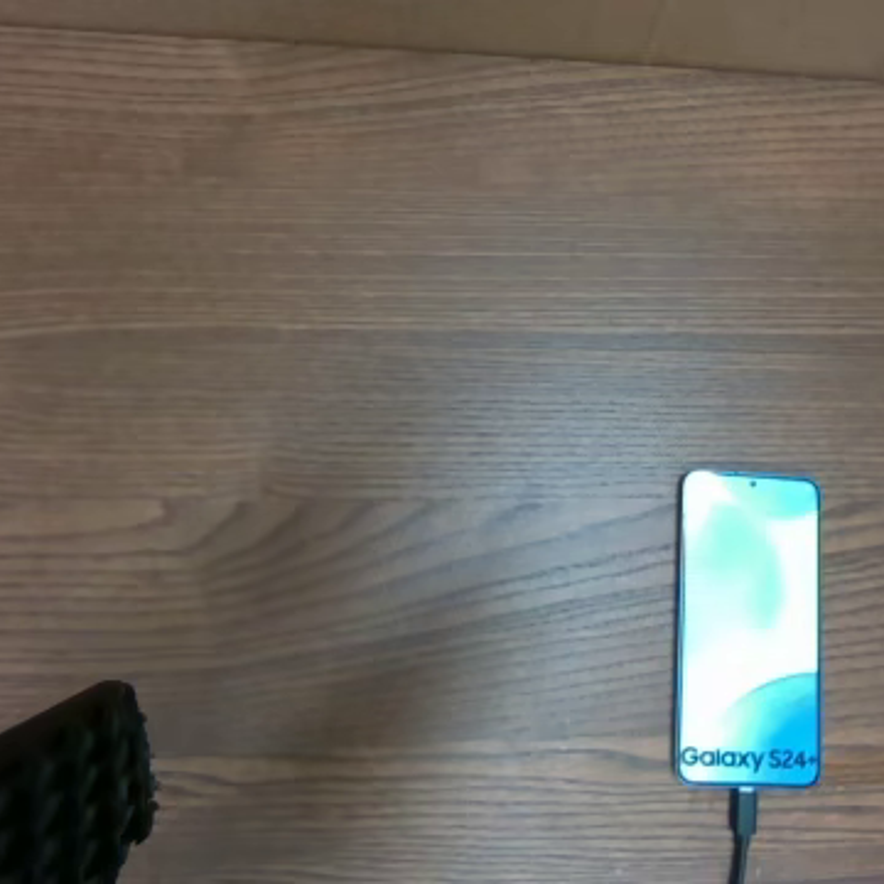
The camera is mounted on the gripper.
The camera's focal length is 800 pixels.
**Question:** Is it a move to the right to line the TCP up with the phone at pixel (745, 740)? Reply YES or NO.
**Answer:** YES

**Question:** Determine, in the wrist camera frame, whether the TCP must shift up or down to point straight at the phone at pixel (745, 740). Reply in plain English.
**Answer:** It's down.

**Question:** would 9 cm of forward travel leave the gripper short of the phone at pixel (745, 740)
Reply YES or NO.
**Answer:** YES

